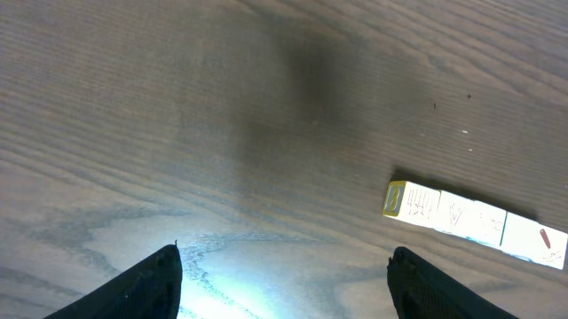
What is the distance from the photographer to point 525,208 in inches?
10.63

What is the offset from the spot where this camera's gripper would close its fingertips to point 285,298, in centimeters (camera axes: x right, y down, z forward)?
(0.0, 7.9, 13.9)

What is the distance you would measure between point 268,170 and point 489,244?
0.192 meters

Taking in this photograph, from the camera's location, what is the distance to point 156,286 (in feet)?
0.260

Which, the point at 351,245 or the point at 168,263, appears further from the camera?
the point at 351,245

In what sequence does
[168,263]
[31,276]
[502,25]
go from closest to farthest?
[168,263] < [31,276] < [502,25]

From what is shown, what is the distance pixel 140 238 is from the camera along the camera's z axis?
0.737 ft

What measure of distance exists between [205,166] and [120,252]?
0.093 m

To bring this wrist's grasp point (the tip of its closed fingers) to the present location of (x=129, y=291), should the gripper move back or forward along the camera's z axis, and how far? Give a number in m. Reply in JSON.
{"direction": "back", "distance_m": 0.030}

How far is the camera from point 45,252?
0.707 ft

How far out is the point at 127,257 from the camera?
8.75 inches

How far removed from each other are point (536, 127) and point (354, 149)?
19.0cm

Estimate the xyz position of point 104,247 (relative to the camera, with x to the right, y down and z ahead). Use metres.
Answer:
(-0.141, 0.068, 0.221)

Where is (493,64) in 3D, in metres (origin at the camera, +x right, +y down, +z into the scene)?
(0.205, -0.095, 0.282)

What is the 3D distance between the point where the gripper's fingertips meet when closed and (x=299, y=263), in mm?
153

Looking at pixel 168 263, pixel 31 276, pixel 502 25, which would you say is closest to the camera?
pixel 168 263

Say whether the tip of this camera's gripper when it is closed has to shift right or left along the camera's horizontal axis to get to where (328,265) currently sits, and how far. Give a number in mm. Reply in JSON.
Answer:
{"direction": "right", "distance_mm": 37}

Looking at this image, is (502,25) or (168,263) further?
(502,25)

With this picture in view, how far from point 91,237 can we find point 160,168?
0.072 meters

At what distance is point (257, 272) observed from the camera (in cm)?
23.3

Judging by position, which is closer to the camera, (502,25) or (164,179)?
(164,179)

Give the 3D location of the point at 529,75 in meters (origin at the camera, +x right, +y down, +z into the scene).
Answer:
(0.244, -0.085, 0.286)

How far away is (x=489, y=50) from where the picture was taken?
0.283m

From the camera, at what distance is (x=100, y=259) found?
0.721ft

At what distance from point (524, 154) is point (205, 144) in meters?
0.300

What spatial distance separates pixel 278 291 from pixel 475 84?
10.47 inches

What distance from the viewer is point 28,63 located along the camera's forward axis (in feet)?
0.748
